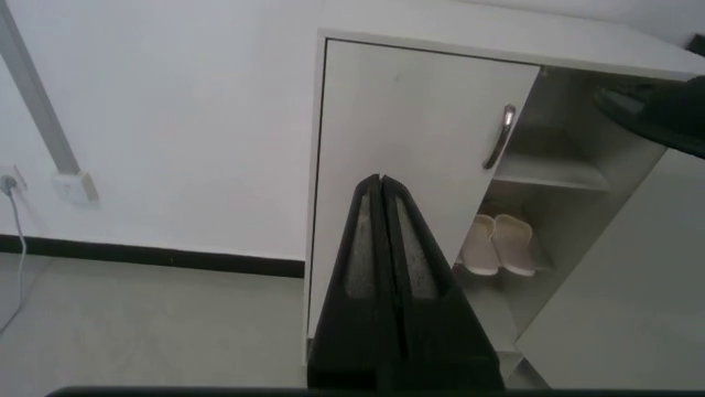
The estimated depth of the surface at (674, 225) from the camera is 48.5 centimetres.
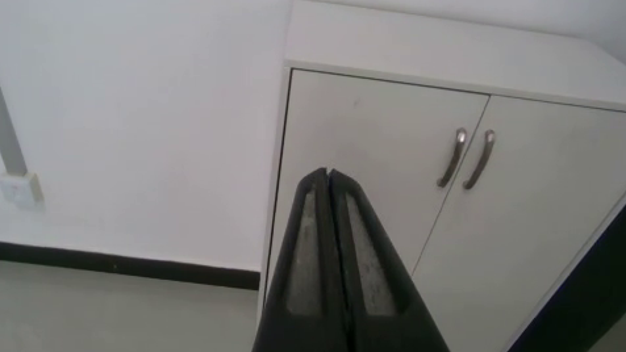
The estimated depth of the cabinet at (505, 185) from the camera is 59.5 centimetres.
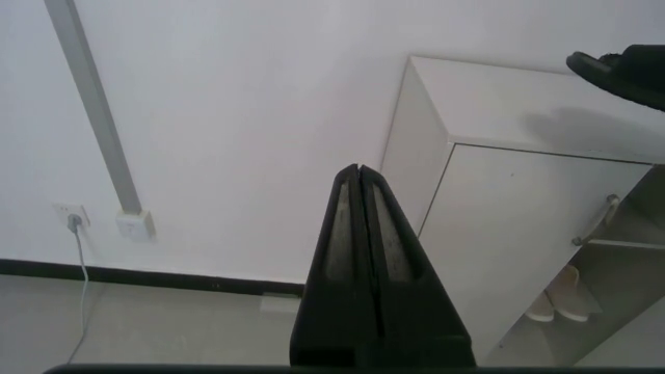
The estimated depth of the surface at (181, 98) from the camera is 62.5 centimetres.
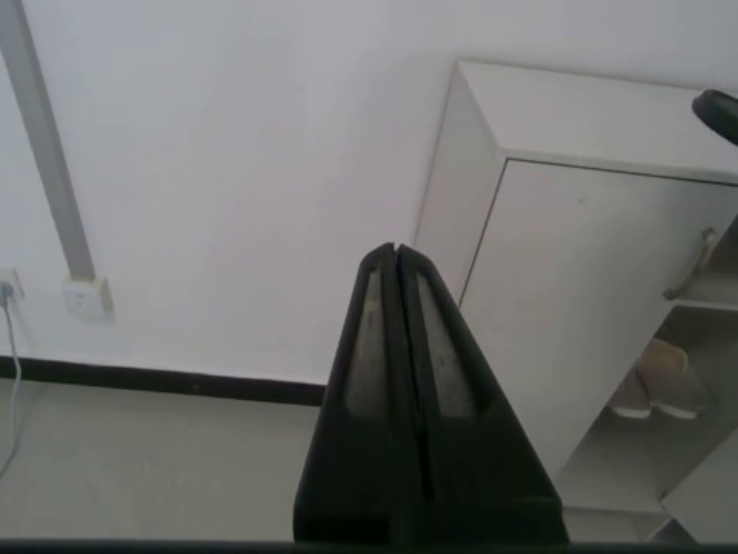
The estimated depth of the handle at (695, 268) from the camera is 51.0 centimetres.
